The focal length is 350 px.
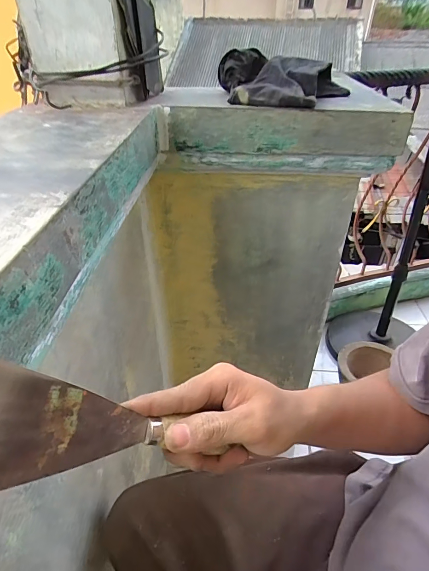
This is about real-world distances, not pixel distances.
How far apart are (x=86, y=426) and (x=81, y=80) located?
21.98 inches

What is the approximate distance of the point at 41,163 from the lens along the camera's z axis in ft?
1.232

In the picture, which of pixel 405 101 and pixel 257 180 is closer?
pixel 257 180

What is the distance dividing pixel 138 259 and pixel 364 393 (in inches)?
18.91

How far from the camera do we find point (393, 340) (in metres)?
1.427

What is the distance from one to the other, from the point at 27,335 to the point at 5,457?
3.30 inches

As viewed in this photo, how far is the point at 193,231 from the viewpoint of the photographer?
0.797 meters

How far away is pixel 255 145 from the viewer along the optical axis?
63.7 centimetres

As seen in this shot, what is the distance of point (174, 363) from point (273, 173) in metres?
0.645

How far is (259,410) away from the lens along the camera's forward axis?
0.793 ft

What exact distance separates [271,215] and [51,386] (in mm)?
647

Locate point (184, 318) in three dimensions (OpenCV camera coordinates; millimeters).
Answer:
(-80, 90, 951)

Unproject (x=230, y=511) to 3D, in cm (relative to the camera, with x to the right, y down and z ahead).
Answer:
(1.9, 26.3, 41.1)

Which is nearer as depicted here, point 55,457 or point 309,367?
point 55,457

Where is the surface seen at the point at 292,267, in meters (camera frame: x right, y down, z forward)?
(0.186, -0.043, 0.845)

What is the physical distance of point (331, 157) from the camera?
0.649 meters

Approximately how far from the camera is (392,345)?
1.421 m

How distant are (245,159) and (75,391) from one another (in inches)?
21.90

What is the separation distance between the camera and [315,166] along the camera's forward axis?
2.189 feet

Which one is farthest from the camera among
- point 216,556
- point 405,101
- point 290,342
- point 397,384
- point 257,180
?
point 405,101

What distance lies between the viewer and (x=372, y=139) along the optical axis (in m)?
0.627

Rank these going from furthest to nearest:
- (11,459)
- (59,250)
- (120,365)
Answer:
(120,365) → (59,250) → (11,459)

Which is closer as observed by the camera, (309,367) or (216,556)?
(216,556)
